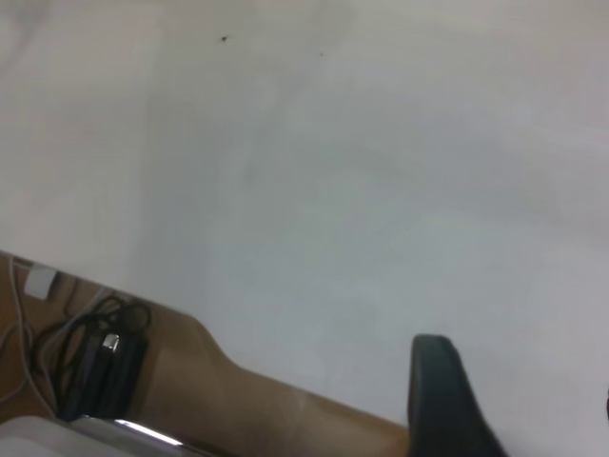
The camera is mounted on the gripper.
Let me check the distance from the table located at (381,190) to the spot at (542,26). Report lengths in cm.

roughly 20.0 cm

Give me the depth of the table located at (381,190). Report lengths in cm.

roughly 46.7 cm

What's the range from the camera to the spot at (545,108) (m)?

roughly 0.472 m

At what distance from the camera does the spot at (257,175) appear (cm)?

roughly 48.3 cm

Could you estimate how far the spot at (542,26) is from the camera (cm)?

roughly 49.3 cm

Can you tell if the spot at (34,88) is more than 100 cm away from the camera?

nope

